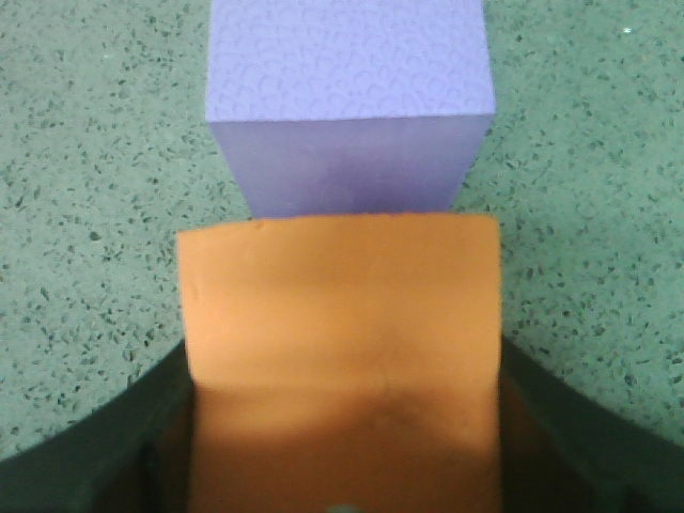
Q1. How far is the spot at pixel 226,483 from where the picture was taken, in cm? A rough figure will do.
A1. 9cm

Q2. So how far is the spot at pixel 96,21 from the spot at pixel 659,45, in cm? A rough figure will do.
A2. 20cm

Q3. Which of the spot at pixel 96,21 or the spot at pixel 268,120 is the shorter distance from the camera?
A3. The spot at pixel 268,120

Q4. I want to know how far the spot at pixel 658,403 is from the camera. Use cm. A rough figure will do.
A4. 14cm

